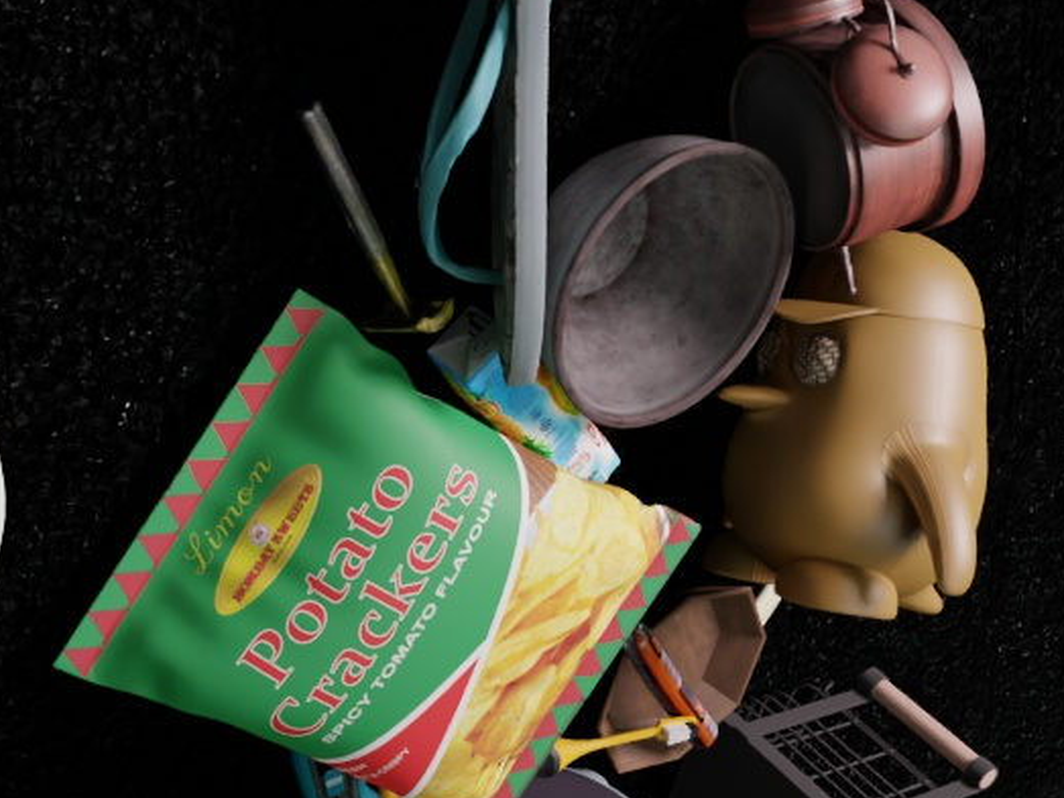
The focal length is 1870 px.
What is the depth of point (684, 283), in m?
0.848
